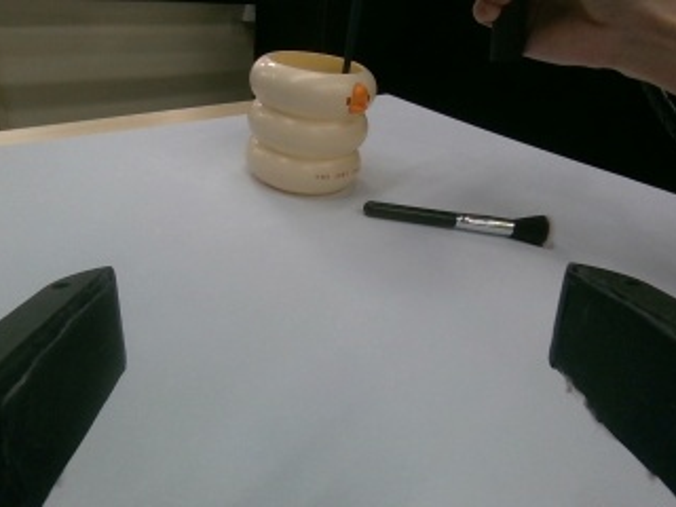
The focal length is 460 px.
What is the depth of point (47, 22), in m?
1.31
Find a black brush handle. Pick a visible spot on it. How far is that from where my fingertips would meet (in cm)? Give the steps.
Where the fingertips would meet: at (331, 284), depth ≈ 11.4 cm
Black brush handle: at (510, 26), depth ≈ 33.3 cm
Forward = object depth − fingertip depth = 33.3 − 11.4 = 21.9 cm
Right of the fingertips ≈ 15.0 cm
Down from the fingertips ≈ -17.4 cm
Total distance = √(forward² + right² + down²) = √(21.9² + 15.0² + (-17.4)²) = 31.7 cm
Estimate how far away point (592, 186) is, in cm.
48.9
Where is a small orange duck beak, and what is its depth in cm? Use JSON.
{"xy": [358, 100], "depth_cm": 34.4}
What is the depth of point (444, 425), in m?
0.21
